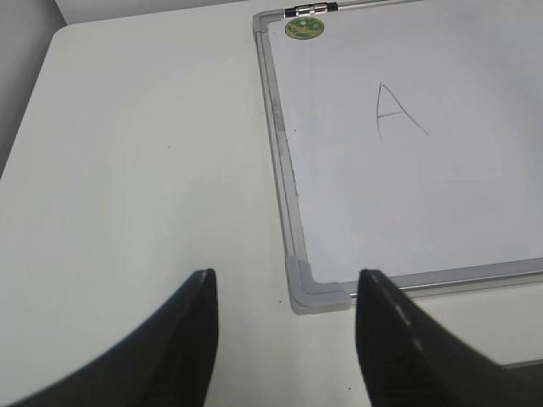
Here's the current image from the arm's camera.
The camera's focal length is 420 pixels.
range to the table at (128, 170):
0.456 metres
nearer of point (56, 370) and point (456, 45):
Point (56, 370)
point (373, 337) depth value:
0.100 metres
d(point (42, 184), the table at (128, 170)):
0.092 metres
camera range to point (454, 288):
0.339 metres
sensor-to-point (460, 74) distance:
0.490 metres
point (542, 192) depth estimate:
0.383 metres
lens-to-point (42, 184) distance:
0.453 metres
